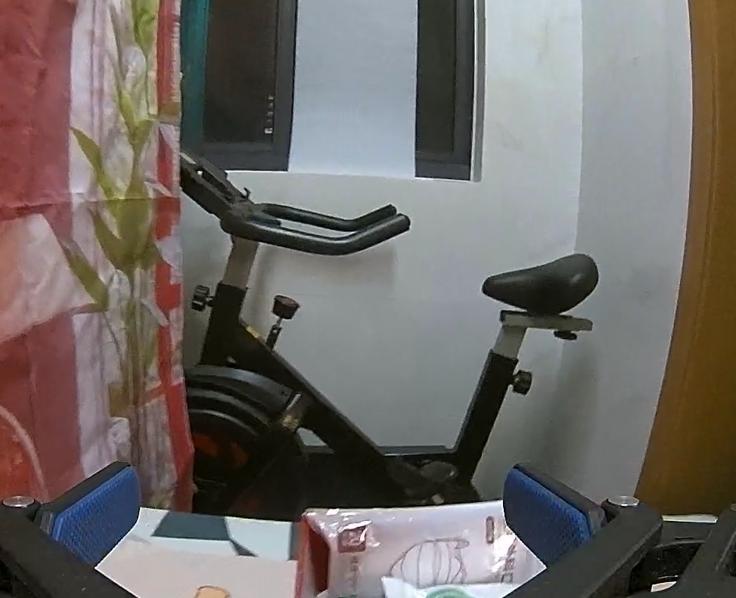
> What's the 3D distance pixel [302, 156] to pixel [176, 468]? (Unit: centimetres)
Approximately 86.7 centimeters.
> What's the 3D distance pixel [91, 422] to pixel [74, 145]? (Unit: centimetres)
Approximately 35.7 centimeters.
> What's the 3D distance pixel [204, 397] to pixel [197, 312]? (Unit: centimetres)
Approximately 18.0 centimeters.
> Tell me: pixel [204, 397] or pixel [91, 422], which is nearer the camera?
Pixel [91, 422] is closer.
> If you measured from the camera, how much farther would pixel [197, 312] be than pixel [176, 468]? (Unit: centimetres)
by 20.0 centimeters
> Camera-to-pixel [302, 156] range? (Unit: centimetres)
Approximately 145.8 centimeters.
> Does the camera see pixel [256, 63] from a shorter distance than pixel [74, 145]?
No.
